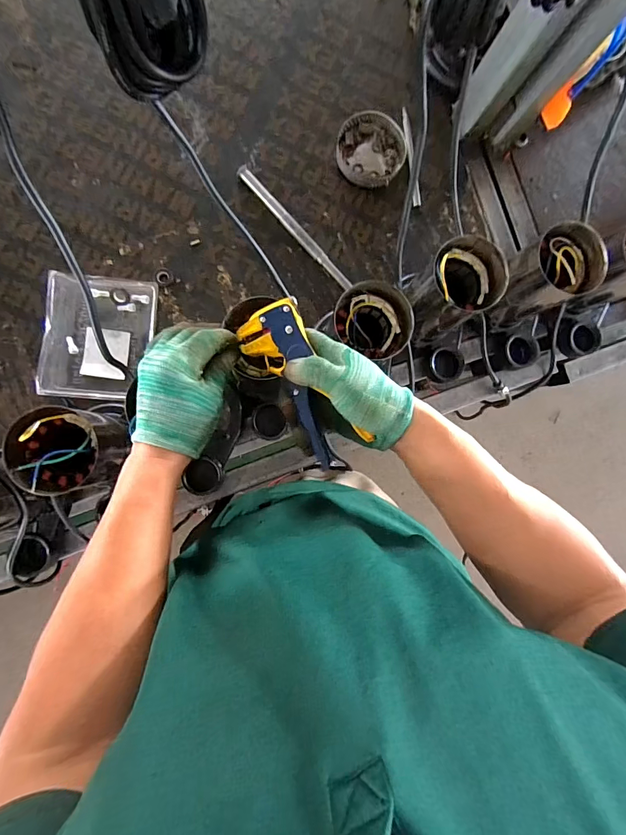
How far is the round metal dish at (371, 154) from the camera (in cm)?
62.1
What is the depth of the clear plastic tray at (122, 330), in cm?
56.2
